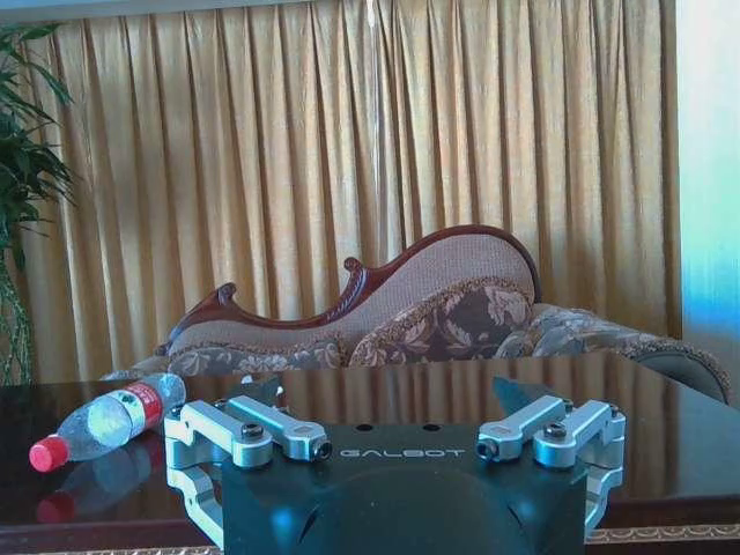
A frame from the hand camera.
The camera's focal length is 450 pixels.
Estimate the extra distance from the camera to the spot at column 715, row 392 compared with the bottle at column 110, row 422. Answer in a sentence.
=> From the viewpoint, the spot at column 715, row 392 is farther than the bottle at column 110, row 422 by approximately 0.58 m.
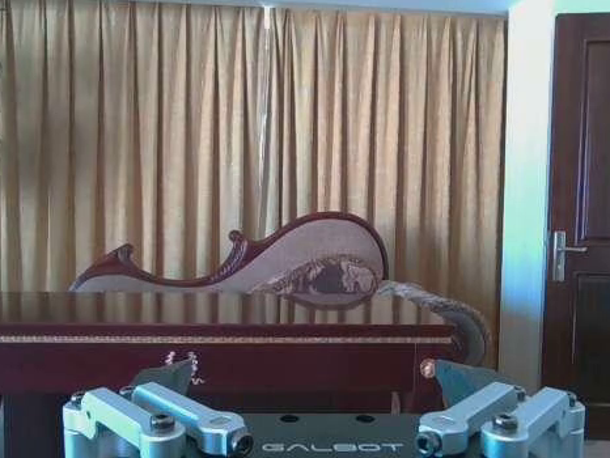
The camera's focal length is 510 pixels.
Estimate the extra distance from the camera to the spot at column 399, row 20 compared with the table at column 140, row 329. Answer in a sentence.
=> From the viewpoint, the spot at column 399, row 20 is farther than the table at column 140, row 329 by approximately 2.31 m.
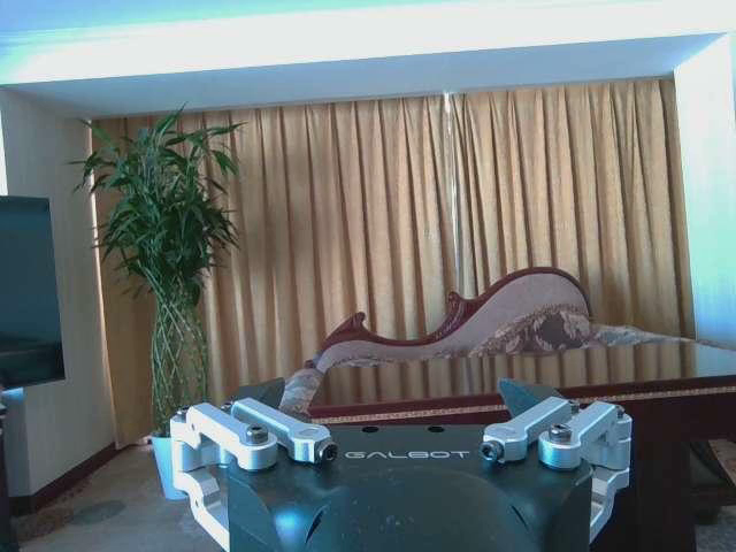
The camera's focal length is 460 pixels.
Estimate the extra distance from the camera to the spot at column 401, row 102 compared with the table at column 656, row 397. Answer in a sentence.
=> From the viewpoint, the spot at column 401, row 102 is farther than the table at column 656, row 397 by approximately 2.16 m.
